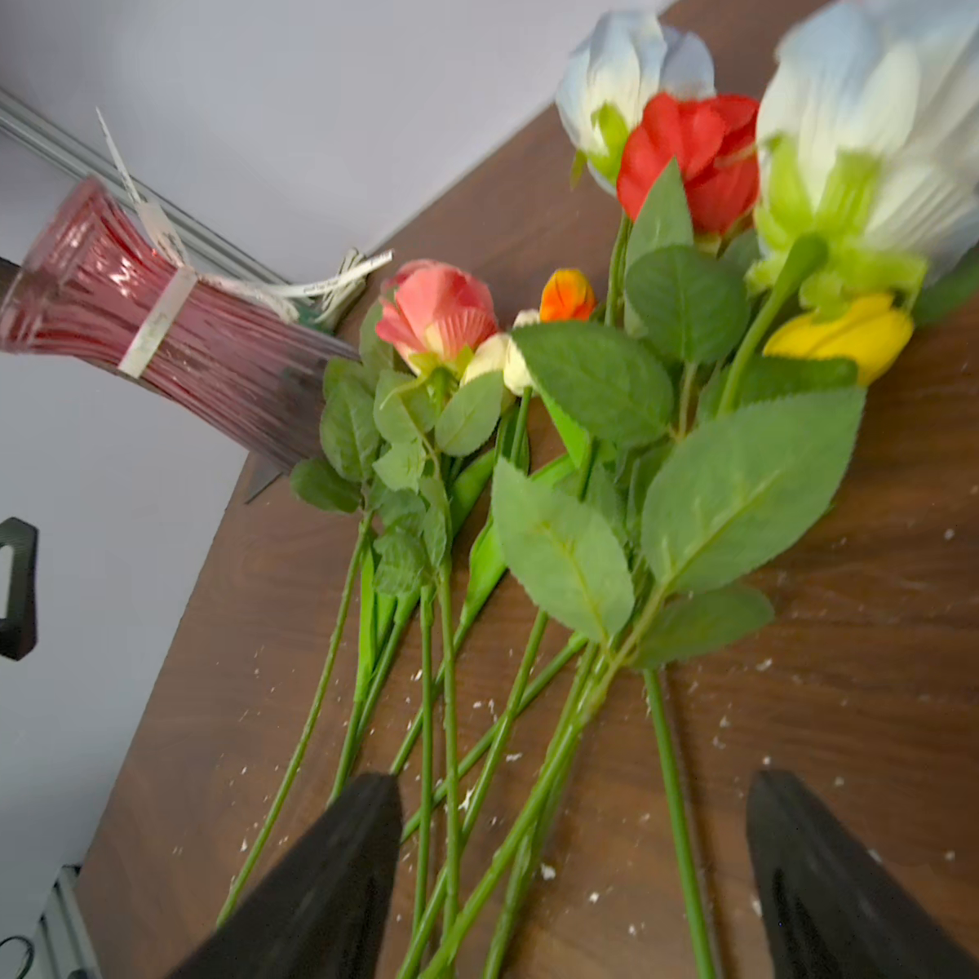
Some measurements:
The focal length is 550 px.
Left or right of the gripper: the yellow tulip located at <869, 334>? The answer is right.
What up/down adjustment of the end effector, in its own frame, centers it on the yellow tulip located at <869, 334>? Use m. Go 0.052m up.
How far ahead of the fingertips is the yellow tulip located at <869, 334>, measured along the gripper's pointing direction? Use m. Something like 0.110m.
